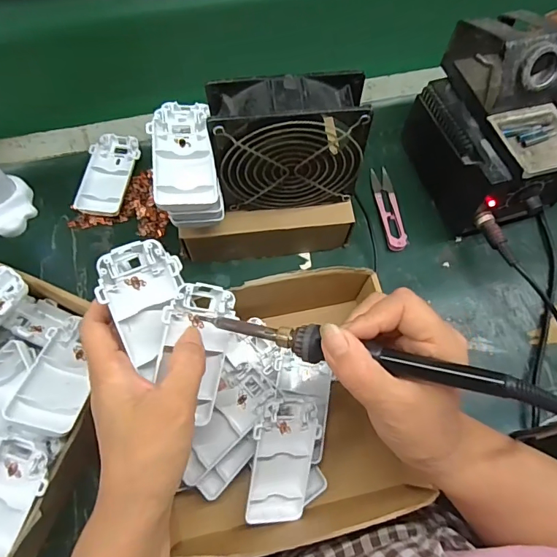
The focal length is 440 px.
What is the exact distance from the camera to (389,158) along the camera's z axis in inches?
19.71

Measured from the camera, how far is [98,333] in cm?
28.4

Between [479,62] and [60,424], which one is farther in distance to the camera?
[479,62]

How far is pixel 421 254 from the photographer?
0.456 m

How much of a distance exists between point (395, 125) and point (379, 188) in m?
0.102

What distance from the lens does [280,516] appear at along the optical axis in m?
0.341

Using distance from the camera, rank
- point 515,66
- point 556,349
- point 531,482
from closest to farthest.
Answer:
point 531,482 → point 515,66 → point 556,349

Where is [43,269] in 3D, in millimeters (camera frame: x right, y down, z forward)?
(-231, -10, 438)

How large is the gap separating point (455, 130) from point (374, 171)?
0.329 ft

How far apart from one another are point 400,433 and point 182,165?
0.240 m

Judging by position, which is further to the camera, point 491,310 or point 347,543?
point 491,310

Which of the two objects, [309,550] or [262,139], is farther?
[309,550]

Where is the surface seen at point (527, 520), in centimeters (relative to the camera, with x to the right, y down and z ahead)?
(16.3, 15.8, 28.8)

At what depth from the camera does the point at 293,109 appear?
0.304m

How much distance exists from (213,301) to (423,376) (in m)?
0.146

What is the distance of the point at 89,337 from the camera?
28.4 cm

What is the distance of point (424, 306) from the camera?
249 millimetres

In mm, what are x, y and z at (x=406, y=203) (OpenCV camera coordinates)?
(143, -84, 479)

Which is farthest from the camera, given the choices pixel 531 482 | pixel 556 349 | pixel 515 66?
pixel 556 349

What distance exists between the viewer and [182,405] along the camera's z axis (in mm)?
261

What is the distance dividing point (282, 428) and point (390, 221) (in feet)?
0.808

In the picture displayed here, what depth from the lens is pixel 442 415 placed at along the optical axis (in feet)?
0.835

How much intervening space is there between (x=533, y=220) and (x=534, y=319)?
0.114m
